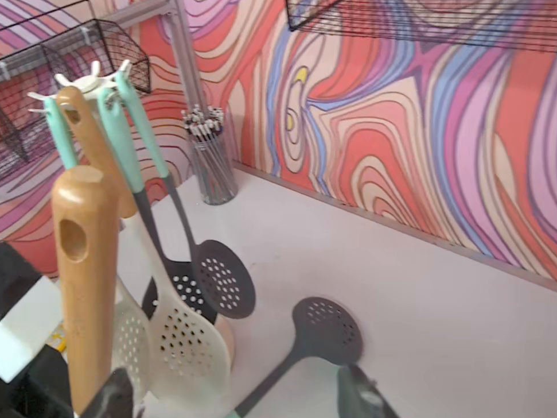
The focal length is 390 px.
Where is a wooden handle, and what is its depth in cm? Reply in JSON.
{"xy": [84, 196], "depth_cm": 12.7}
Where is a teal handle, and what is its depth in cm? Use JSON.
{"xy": [126, 89], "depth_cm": 34.4}
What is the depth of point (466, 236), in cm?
65.2
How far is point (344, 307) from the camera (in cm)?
59.2
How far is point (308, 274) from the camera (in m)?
0.66
